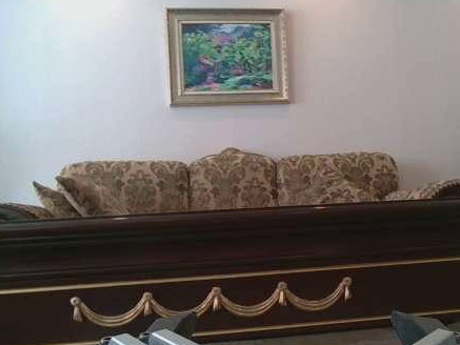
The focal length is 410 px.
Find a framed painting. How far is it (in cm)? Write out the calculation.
Position in the image: (227, 53)
Opposite edges: (169, 57), (287, 54)
Size in the image = √((287 - 169)² + (57 - 54)²) = 118 px
True size ≈ 74.7 cm
Depth = focal length × true size / size in the image = 410 × 74.7 / 118 = 259.6 cm
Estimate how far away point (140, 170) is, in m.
2.26
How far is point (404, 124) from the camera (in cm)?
272.2
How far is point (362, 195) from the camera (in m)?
2.18
